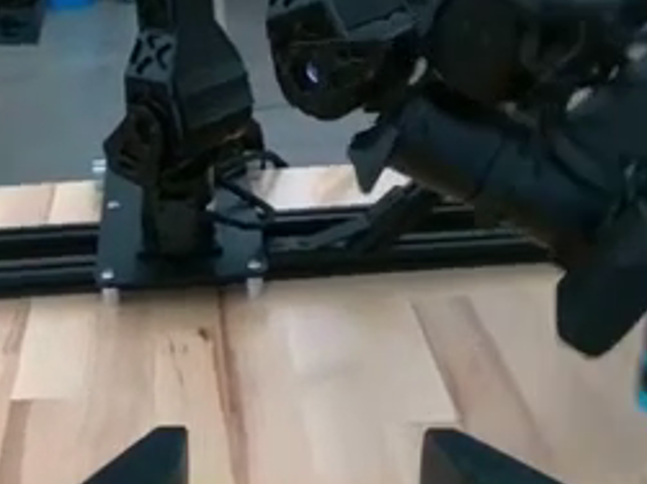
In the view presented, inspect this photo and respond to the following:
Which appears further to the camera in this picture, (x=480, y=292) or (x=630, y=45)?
(x=480, y=292)

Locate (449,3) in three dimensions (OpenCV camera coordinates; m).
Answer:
(0.056, -0.108, 0.403)

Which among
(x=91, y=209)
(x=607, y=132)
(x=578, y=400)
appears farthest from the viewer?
(x=91, y=209)

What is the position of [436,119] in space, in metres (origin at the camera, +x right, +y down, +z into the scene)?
(0.055, -0.060, 0.433)

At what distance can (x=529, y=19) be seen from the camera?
388 mm

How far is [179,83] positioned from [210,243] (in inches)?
5.58

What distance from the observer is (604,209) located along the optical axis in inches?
16.87

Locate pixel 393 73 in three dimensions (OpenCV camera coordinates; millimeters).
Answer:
(34, -85, 441)

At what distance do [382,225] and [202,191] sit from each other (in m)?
0.137

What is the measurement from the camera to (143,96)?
53.9 cm

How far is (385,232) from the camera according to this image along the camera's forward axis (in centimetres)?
63.6

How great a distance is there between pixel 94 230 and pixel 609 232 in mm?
406

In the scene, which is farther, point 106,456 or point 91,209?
point 91,209

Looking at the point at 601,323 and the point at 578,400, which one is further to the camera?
the point at 578,400

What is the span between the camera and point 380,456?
0.483m

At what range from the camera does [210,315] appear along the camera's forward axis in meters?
0.596

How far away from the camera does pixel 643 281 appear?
1.254ft

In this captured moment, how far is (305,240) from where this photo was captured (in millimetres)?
641

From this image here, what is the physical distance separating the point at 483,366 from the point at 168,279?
0.228 metres

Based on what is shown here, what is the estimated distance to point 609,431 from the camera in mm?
509

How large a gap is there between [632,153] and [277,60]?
0.184 metres

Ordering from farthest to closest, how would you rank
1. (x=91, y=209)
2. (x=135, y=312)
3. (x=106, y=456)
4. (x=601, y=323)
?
(x=91, y=209), (x=135, y=312), (x=106, y=456), (x=601, y=323)

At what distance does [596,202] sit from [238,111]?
24.3 centimetres
